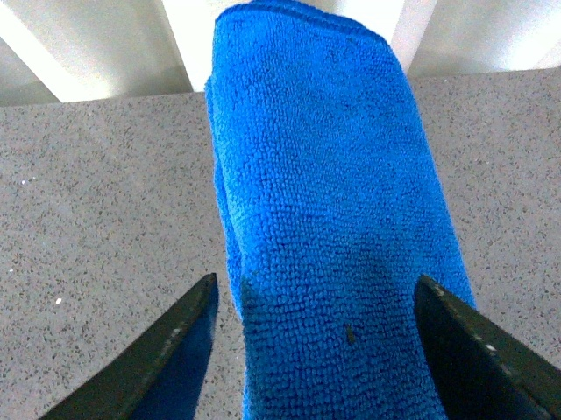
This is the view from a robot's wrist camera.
The towel near (325,219) is located 1.0 inches from the end effector's fingertips.
